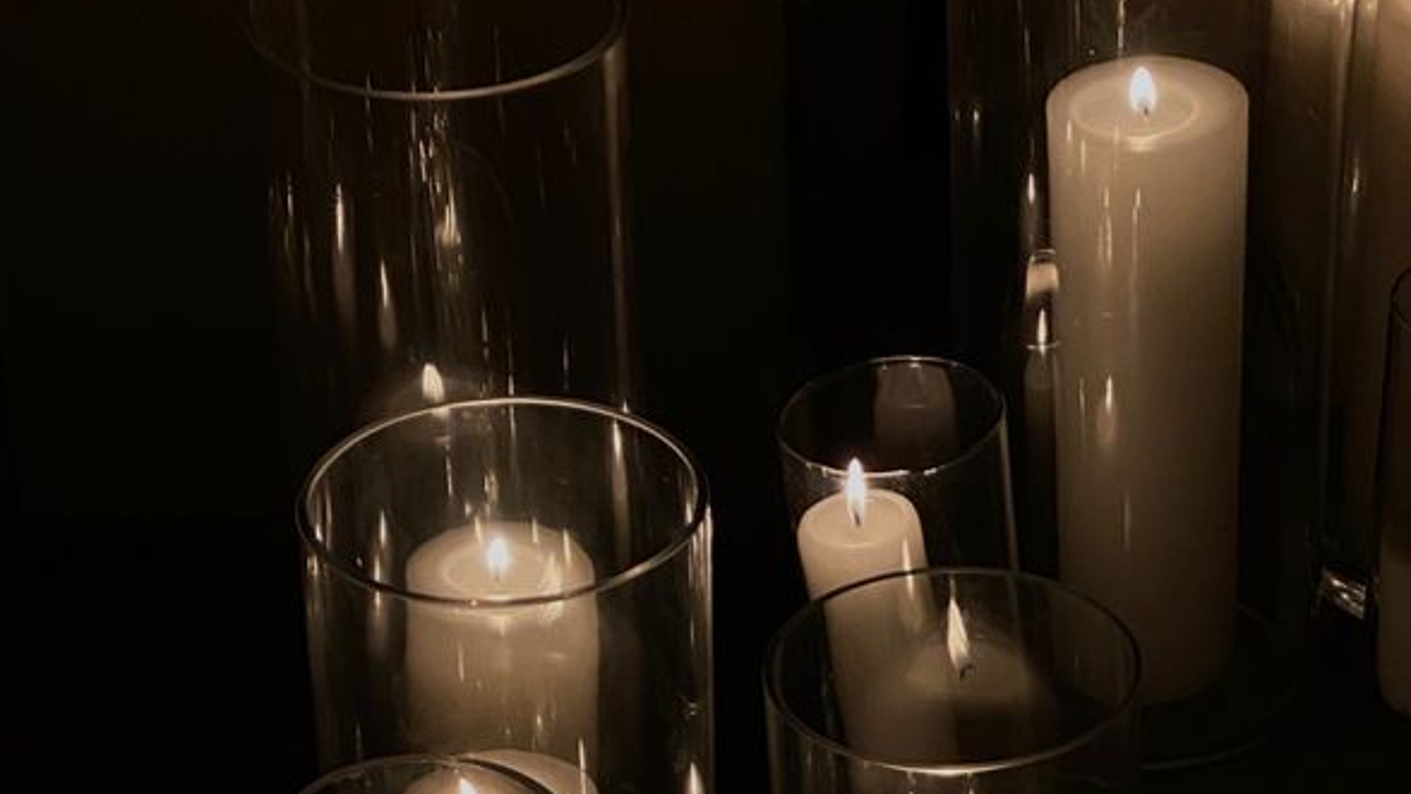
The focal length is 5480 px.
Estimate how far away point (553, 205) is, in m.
2.039
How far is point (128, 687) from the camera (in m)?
2.250
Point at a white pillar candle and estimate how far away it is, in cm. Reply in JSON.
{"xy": [1150, 353], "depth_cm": 207.9}
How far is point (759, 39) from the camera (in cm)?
223.1
